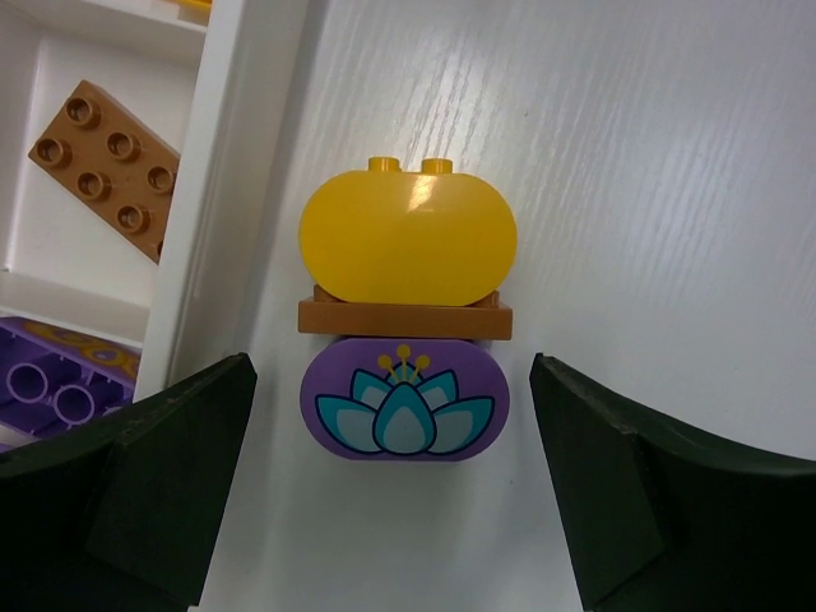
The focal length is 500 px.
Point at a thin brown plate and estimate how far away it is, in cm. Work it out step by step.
Location: (404, 318)
Edge pixels: (298, 311), (511, 316)
Size in pixels = √((511 - 298)² + (316 - 311)²) = 213 px
Actual size ≈ 6.2 cm
Distance from the camera = focal length · actual size / size in pixels = 500 · 6.2 / 213 = 14.6 cm
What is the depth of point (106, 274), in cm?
17.2
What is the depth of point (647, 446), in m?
0.080
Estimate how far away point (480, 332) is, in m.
0.147
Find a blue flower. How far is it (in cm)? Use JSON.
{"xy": [404, 411], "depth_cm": 14.9}
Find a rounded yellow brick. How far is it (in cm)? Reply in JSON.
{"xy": [408, 235], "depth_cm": 14.3}
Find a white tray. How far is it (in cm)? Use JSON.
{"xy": [236, 167], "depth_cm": 13.2}
